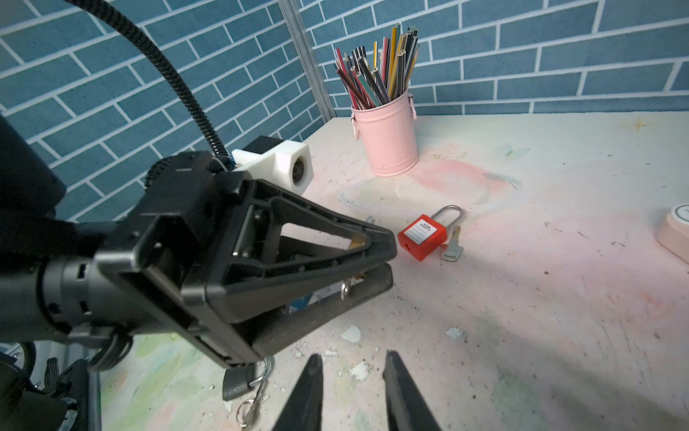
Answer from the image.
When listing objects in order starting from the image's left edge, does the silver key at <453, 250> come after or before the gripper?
after
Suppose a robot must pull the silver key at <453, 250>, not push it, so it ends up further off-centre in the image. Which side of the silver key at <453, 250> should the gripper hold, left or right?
right
